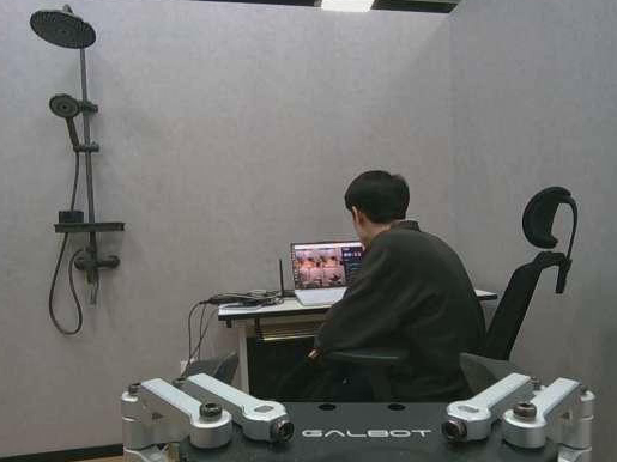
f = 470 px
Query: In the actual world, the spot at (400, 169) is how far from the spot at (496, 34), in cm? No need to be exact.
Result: 73
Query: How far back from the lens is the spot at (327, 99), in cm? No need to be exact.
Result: 237
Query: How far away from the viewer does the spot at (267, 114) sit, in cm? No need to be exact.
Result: 232
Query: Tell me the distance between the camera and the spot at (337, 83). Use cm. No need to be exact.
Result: 237
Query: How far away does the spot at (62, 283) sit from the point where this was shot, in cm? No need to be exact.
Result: 217
